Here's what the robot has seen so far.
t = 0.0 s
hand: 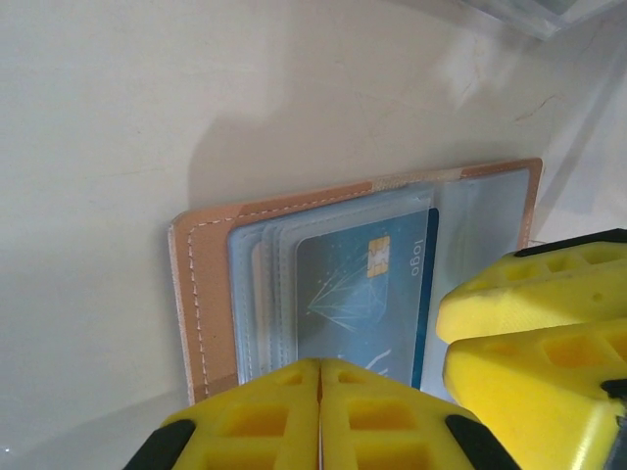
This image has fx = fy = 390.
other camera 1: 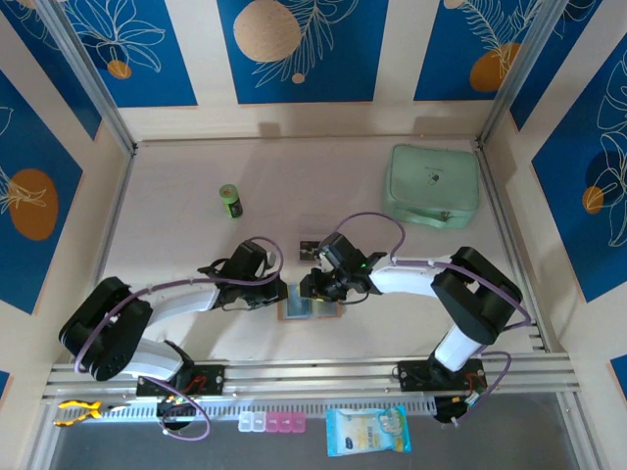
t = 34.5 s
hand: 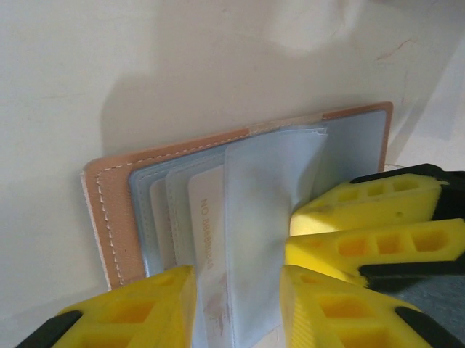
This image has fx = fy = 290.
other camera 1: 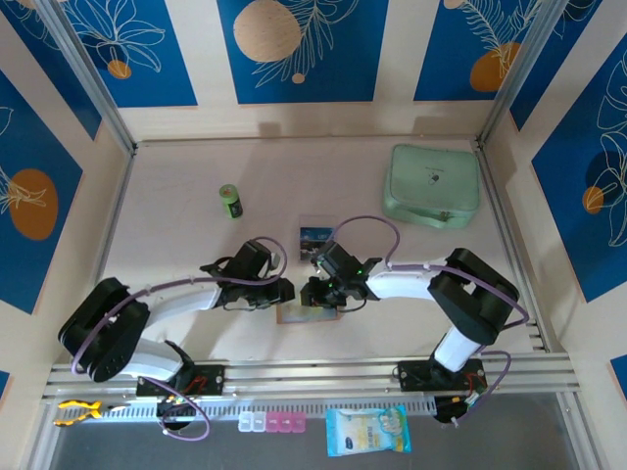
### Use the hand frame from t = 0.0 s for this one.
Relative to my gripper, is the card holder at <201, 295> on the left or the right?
left

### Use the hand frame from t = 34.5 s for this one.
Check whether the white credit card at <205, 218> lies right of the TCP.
nope

